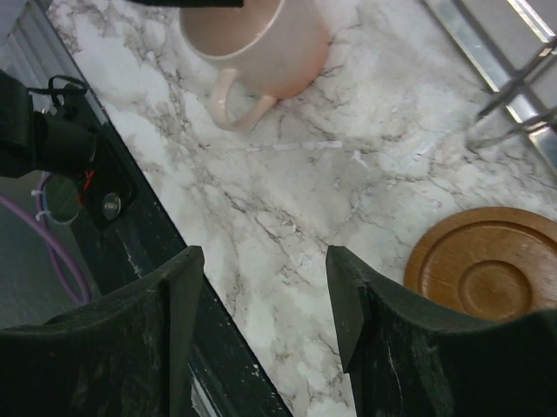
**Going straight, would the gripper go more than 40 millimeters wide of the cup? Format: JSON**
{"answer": false}

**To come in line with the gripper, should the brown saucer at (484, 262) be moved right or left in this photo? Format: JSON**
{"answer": "left"}

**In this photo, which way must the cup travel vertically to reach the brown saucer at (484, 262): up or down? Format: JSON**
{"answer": "down"}

